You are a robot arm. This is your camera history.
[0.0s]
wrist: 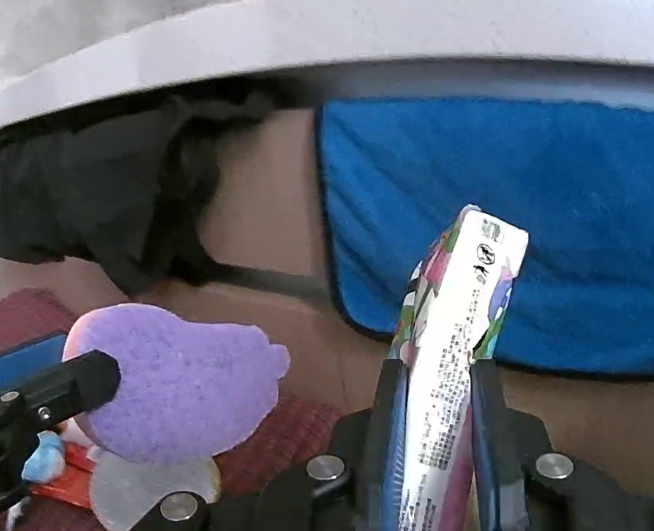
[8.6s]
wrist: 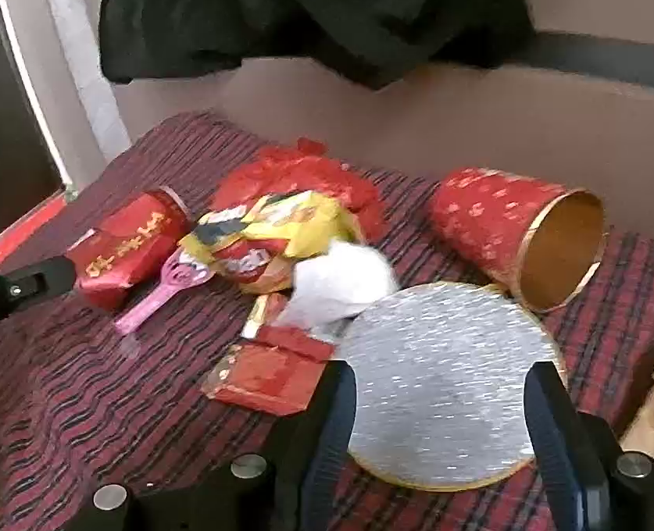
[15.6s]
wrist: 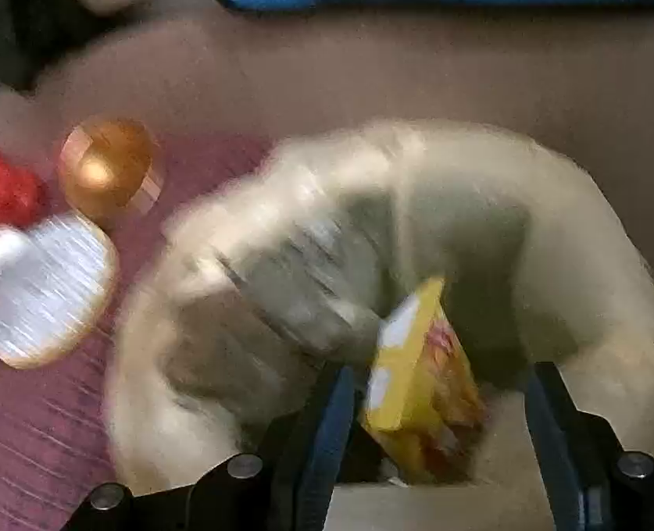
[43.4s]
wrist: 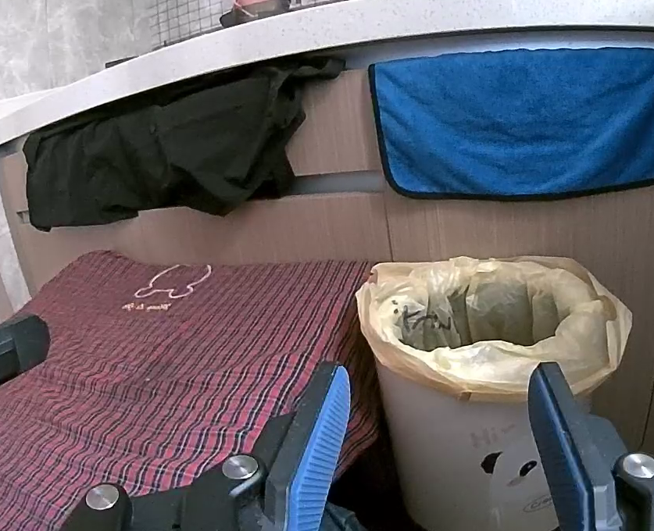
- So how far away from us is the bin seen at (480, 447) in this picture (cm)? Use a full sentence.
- The distance between the lens and the bin seen at (480, 447) is 39.8cm.
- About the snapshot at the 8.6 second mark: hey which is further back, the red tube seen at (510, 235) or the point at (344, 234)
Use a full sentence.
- Comparing how far the red tube seen at (510, 235) and the point at (344, 234) are from the camera, the farther is the point at (344, 234).
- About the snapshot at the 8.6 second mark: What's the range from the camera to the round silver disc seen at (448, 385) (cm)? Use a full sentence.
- Seen from the camera, the round silver disc seen at (448, 385) lies at a depth of 19.8cm.
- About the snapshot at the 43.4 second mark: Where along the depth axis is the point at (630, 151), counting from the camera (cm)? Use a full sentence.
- The distance between the lens and the point at (630, 151) is 44.6cm.
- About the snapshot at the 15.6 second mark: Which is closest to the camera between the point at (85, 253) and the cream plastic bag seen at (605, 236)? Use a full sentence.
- Of the point at (85, 253) and the cream plastic bag seen at (605, 236), the camera is closer to the cream plastic bag seen at (605, 236).
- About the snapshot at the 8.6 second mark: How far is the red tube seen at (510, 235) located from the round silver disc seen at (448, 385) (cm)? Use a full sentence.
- Between the red tube seen at (510, 235) and the round silver disc seen at (448, 385), the distance is 7.5cm.
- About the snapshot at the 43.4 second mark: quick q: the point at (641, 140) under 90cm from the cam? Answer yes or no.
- yes
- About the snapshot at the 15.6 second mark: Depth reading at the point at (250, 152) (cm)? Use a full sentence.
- In camera coordinates, the point at (250, 152) has a depth of 32.9cm.
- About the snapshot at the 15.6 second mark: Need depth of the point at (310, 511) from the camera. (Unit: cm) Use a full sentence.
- In camera coordinates, the point at (310, 511) has a depth of 7.9cm.
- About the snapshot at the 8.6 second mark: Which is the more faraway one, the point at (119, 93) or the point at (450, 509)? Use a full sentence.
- As for the point at (119, 93) and the point at (450, 509), the farther away is the point at (119, 93).
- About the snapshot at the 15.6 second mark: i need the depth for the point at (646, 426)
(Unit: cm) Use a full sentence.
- The camera is separated from the point at (646, 426) by 12.8cm.
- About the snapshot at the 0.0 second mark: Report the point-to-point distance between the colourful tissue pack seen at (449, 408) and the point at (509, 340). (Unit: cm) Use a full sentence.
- The point at (509, 340) lies at a distance from the colourful tissue pack seen at (449, 408) of about 20.5cm.
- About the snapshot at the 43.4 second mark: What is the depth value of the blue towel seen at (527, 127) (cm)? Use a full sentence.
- The range from the camera to the blue towel seen at (527, 127) is 48.3cm.
